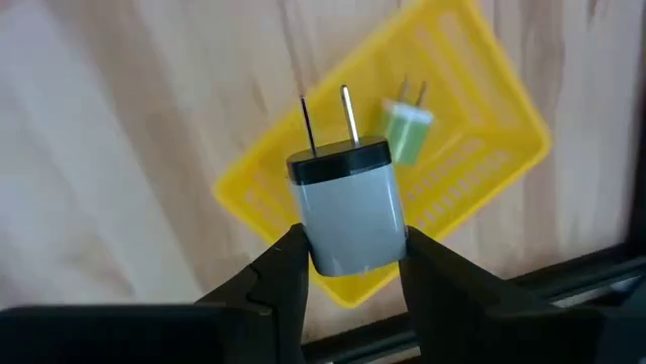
the light-grey plug adapter near (347, 214) or pixel (563, 292) farther away:
pixel (563, 292)
depth at pixel (146, 236):
8.8in
depth at the small green plug near (406, 128):
7.6in
nearest to cam (pixel (505, 253)|pixel (331, 53)):
pixel (331, 53)
viewer distance to pixel (536, 199):
10.2in
spatial distance the small green plug near (406, 128) to pixel (104, 205):
7.8in
pixel (104, 205) camera distance:
8.4in
